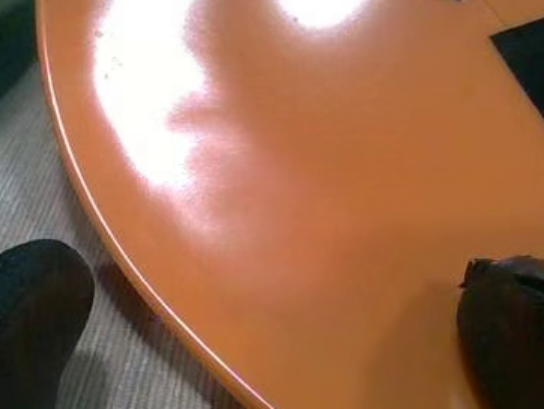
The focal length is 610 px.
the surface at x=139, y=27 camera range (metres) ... 0.140
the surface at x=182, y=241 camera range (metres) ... 0.110
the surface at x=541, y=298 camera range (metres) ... 0.081
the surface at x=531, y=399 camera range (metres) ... 0.083
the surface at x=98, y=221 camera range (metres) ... 0.109
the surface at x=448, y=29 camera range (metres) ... 0.149
